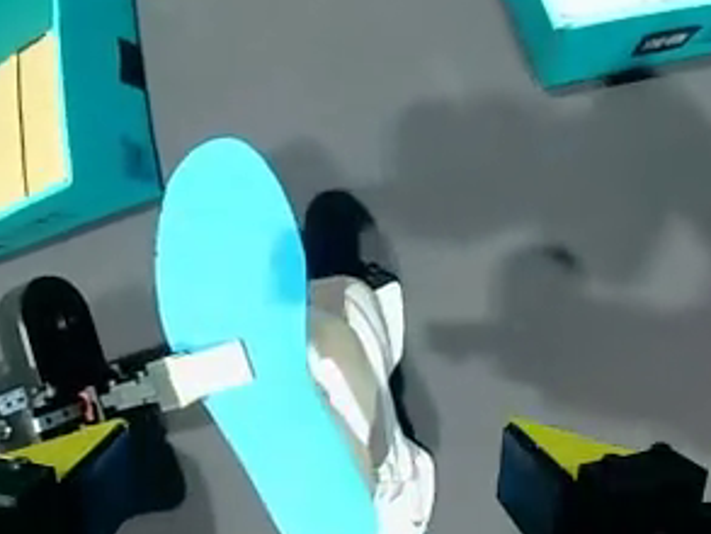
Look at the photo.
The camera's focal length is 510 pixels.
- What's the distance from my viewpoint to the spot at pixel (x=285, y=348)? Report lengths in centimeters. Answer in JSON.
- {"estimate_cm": 26.1}
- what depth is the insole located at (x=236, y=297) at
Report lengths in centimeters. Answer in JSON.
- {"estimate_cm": 26.6}
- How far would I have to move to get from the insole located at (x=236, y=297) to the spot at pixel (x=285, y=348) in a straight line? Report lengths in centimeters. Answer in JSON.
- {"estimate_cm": 3.7}
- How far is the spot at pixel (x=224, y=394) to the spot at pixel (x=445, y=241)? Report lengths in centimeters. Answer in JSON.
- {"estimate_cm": 25.9}
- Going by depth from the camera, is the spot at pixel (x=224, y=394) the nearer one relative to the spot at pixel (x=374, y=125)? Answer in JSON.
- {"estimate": true}
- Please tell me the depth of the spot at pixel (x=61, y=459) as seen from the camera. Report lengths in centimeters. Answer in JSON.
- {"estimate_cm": 7.7}
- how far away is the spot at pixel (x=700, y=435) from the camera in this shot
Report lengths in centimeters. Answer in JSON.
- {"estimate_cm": 39.4}
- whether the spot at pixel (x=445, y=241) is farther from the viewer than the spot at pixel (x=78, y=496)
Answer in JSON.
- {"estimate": true}
